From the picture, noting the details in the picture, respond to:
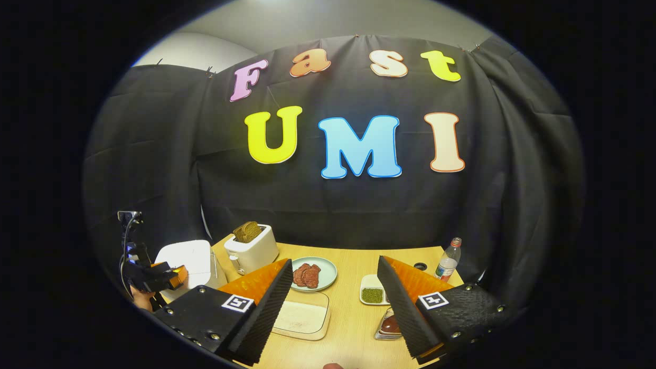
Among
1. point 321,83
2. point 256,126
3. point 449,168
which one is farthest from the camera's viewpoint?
point 256,126

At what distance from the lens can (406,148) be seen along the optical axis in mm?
628

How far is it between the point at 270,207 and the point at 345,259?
1.480 feet

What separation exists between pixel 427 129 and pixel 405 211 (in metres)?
0.414

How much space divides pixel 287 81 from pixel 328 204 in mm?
723

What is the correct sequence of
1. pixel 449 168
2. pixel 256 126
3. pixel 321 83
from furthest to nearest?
pixel 256 126 > pixel 321 83 > pixel 449 168

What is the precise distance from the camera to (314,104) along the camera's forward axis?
0.681 metres

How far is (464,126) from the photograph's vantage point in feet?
1.754

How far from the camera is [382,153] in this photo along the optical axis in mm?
656

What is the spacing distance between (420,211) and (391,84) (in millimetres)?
657

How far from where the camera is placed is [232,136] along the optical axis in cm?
77.7

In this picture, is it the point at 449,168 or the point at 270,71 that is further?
the point at 270,71

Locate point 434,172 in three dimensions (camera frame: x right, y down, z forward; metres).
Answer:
(0.446, -0.058, 0.610)

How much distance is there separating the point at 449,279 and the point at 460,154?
57.4 centimetres

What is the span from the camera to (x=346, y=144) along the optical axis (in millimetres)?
683

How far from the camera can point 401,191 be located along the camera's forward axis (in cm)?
65.7

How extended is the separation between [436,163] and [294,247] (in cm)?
75.5

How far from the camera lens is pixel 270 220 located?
2.669 ft

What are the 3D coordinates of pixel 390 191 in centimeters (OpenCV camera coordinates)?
(25.7, 3.4, 66.8)

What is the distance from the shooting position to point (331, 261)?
60.4 cm

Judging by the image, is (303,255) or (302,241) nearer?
(303,255)

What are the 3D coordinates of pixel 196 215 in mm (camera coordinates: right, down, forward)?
(-813, 205, 793)
